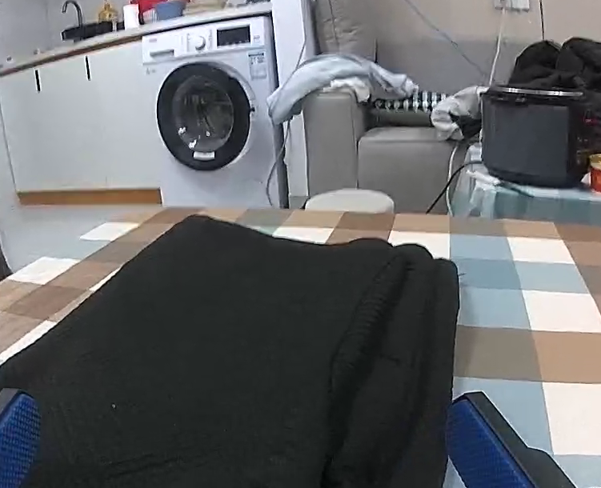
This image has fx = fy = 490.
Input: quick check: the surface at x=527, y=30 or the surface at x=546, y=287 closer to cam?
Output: the surface at x=546, y=287
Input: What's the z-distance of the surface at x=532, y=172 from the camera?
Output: 109.6 centimetres
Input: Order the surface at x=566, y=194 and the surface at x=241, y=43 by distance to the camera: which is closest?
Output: the surface at x=566, y=194
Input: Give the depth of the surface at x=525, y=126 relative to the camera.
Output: 108.2 centimetres
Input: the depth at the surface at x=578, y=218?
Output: 102.8 centimetres
